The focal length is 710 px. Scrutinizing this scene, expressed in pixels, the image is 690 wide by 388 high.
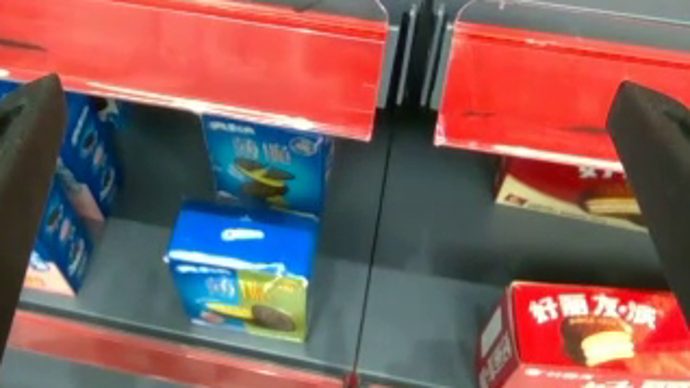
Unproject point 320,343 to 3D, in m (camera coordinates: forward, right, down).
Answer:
(0.581, -0.022, 0.118)

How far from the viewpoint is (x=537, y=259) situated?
24.37 inches

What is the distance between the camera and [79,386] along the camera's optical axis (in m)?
0.756

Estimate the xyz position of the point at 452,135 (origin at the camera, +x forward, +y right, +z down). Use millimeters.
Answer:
(230, 34, -19)

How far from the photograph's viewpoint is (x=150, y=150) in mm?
640

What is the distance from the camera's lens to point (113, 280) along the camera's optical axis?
1.920 feet

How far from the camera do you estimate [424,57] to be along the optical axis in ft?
0.743

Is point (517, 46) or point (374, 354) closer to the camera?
point (517, 46)

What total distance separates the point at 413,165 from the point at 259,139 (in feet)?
0.574

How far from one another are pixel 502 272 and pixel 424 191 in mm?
95

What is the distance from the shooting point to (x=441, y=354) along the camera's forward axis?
58.2 cm

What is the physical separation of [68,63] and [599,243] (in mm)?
504

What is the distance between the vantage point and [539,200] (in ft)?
2.064

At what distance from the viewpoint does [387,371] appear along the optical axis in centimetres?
57.3

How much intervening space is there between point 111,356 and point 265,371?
13.2cm

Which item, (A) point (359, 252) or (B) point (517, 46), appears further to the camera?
(A) point (359, 252)

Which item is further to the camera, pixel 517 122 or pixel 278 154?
pixel 278 154

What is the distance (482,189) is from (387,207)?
8.7 cm

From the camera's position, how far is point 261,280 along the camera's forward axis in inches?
19.25

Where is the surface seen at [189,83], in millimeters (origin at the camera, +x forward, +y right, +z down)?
(239, -54, -38)

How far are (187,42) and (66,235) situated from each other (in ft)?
1.199
